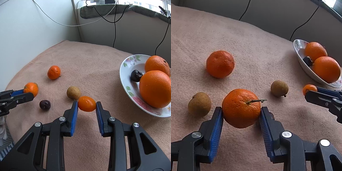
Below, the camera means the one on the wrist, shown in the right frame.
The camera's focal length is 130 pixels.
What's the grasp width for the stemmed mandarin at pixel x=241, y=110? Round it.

about 3 cm

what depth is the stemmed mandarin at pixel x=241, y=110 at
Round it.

about 10 cm

